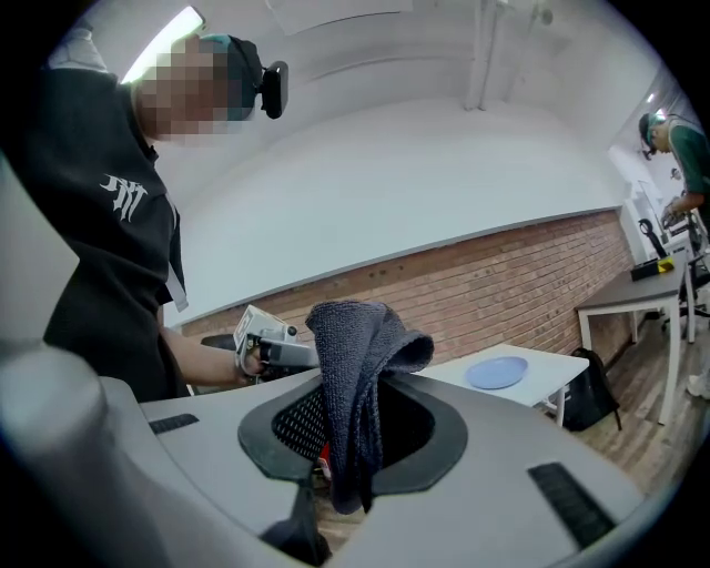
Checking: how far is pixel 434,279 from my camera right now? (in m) 0.961
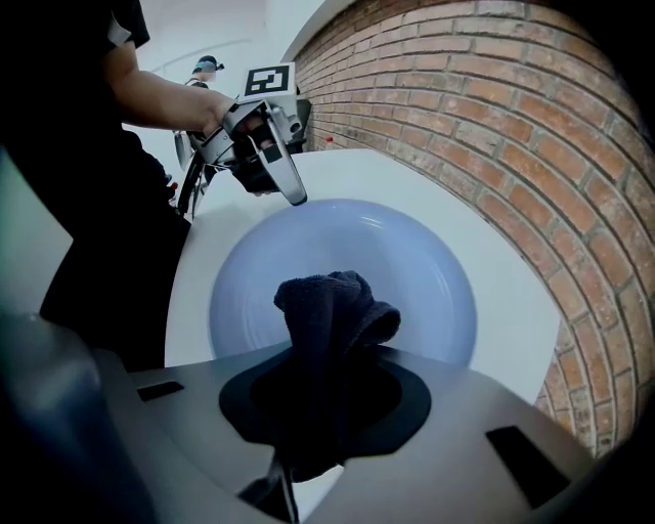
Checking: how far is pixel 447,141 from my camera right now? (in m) 0.271
